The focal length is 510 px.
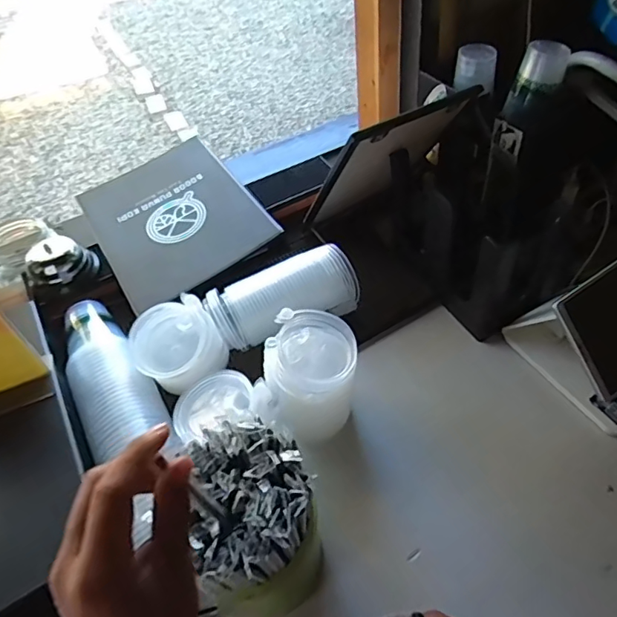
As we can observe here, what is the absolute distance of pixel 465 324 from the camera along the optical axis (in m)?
0.731

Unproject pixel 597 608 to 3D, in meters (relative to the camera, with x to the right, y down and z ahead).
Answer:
(0.308, 0.317, 0.538)

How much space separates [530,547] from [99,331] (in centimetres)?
60.5

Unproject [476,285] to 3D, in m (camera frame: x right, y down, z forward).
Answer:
(0.221, -0.030, 0.646)

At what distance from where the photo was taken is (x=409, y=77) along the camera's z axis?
0.795 meters

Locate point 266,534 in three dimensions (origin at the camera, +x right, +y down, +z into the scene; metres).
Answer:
(-0.028, 0.164, 0.394)

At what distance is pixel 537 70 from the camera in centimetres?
62.5

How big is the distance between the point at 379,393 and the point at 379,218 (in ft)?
0.998

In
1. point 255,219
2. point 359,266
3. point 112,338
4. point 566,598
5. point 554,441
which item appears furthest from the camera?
point 359,266

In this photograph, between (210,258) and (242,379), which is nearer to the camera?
(242,379)

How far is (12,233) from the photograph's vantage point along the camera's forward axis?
85.5 cm

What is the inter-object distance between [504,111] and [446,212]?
0.194m

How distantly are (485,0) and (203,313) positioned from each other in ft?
2.087

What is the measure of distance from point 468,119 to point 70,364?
0.630m

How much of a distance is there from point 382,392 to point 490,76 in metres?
0.492

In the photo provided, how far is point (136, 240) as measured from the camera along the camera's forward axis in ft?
2.663

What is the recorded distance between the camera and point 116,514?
286 mm

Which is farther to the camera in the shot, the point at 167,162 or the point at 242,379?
the point at 167,162

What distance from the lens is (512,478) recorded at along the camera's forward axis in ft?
2.007

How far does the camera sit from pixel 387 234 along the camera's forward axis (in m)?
0.838

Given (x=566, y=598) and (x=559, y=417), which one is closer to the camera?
(x=566, y=598)

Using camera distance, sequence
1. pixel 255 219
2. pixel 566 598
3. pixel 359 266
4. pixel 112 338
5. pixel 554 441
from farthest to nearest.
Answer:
1. pixel 359 266
2. pixel 255 219
3. pixel 112 338
4. pixel 554 441
5. pixel 566 598

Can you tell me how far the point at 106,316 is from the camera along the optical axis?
754 mm
